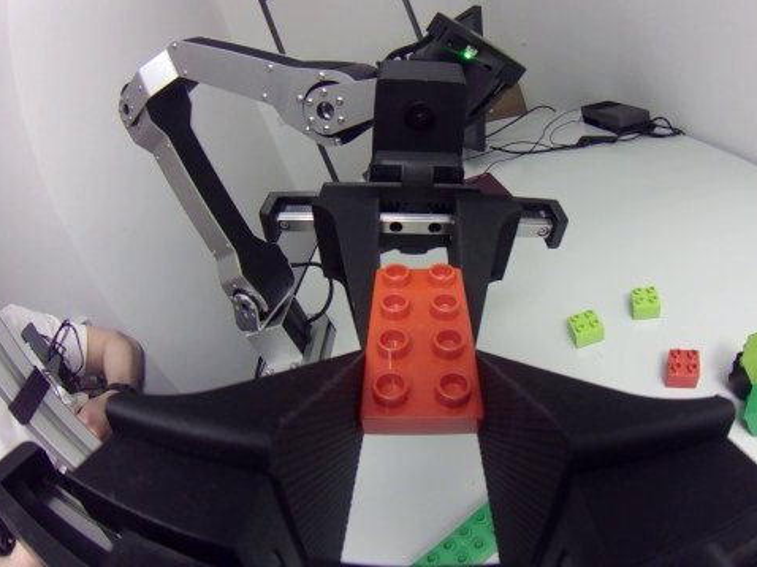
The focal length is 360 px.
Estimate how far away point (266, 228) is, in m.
0.178
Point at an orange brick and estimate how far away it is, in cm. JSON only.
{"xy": [420, 376], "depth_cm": 9.4}
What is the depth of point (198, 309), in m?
1.336
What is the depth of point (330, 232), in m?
0.162
